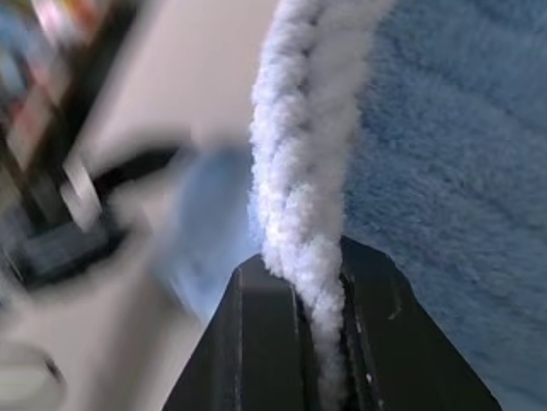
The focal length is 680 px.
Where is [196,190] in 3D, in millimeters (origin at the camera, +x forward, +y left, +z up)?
(393, 45, 9)

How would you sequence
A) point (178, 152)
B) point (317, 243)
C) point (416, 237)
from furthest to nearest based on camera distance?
point (178, 152) > point (416, 237) > point (317, 243)

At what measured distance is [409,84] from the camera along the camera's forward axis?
0.358ft

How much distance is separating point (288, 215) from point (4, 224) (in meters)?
0.295

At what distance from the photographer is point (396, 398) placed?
0.063 metres

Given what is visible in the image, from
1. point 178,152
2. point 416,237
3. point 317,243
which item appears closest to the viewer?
point 317,243

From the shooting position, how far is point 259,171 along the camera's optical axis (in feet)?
0.284

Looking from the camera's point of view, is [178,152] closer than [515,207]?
No

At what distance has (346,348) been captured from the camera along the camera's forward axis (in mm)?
71

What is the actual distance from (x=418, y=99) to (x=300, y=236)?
43 millimetres

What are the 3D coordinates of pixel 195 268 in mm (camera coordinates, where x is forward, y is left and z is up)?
(362, 42, -34)

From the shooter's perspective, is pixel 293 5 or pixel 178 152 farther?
pixel 178 152

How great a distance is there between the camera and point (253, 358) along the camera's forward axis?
0.065 metres

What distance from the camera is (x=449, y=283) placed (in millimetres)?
108

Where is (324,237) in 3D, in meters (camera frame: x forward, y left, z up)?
(0.078, -0.006, -0.004)

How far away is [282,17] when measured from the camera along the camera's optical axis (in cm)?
9.6

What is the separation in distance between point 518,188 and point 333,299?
0.054 meters

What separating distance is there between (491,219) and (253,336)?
59 mm

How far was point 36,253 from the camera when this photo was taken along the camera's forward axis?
348 mm

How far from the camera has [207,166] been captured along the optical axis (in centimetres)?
39.6

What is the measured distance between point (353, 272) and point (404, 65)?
1.79 inches
